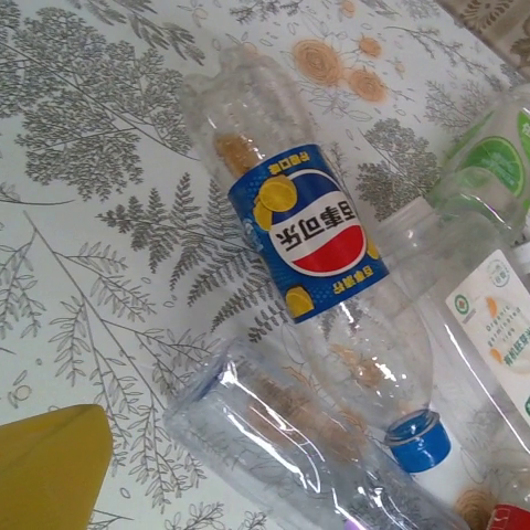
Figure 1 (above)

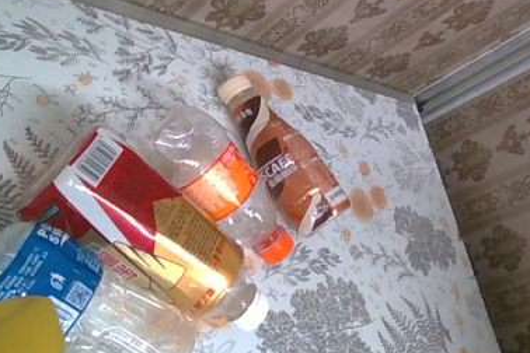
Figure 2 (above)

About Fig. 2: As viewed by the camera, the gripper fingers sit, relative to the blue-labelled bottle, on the right.
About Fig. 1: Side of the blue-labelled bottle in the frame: right.
